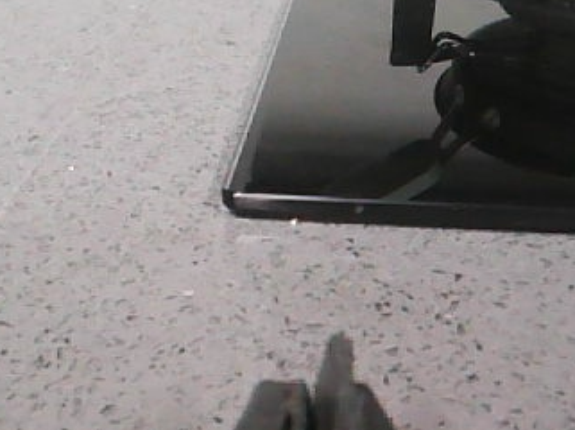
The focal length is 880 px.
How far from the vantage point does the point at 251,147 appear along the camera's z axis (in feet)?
0.856

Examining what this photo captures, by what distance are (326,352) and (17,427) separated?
0.203 ft

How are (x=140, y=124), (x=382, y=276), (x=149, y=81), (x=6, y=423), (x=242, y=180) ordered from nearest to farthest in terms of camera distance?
(x=6, y=423) → (x=382, y=276) → (x=242, y=180) → (x=140, y=124) → (x=149, y=81)

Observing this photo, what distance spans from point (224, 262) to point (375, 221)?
0.137 feet

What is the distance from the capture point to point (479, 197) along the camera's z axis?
0.765 feet

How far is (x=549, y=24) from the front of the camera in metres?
0.339

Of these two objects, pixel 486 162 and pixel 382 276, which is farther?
pixel 486 162

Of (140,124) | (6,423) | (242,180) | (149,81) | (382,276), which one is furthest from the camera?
(149,81)

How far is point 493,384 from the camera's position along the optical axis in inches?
6.96

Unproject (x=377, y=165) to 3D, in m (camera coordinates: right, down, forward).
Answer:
(0.026, -0.014, 0.250)

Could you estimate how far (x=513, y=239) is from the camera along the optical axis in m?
0.221

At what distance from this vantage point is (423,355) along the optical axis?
18.5 cm

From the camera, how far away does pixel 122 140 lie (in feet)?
0.894

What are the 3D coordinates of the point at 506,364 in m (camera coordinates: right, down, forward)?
(0.046, 0.031, 0.182)

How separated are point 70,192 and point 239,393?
9.5 cm

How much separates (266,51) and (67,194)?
0.375 ft

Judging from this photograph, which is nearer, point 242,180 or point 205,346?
point 205,346

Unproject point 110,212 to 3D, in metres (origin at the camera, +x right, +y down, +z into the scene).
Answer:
(-0.047, -0.001, 0.238)

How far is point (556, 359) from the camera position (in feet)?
0.598

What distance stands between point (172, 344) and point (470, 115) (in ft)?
0.432

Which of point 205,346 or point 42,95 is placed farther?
point 42,95

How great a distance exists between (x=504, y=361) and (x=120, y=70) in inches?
7.44

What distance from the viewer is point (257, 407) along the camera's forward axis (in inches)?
4.73
